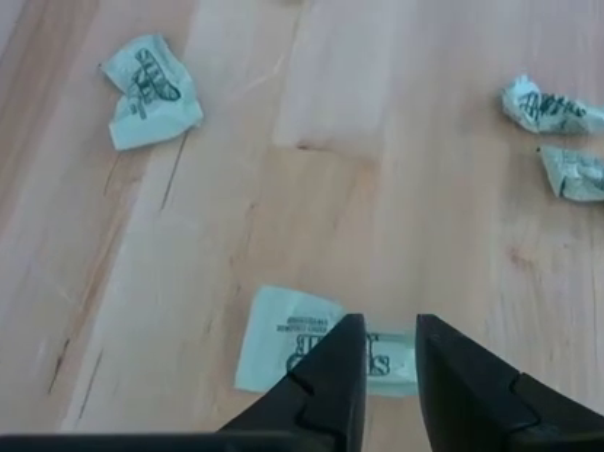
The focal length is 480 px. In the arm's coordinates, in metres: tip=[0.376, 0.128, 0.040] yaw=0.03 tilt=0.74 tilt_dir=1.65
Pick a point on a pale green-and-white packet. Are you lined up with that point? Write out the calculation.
Pale green-and-white packet: at (547, 114)
Going straight down, the gripper lands at: (394, 368)
Offset right in the picture ~ 0.063 m
Offset up in the picture ~ 0.098 m
Picture right, in the arm's axes = (cos(yaw), sin(yaw)) = (cos(0.03), sin(0.03)) = (1.000, 0.030)
Picture up, in the arm's axes = (-sin(yaw), cos(yaw)) = (-0.030, 1.000)
Move = offset right * picture right + offset up * picture up = 0.063 * (1.000, 0.030) + 0.098 * (-0.030, 1.000) = (0.060, 0.100) m
Target = tip + move = (0.376, 0.128) + (0.060, 0.100) = (0.436, 0.228) m
Length of the move = sqrt(0.060**2 + 0.100**2) = 0.117 m
Lined up (within 0.02 m)? 0.117 >= 0.02, so no
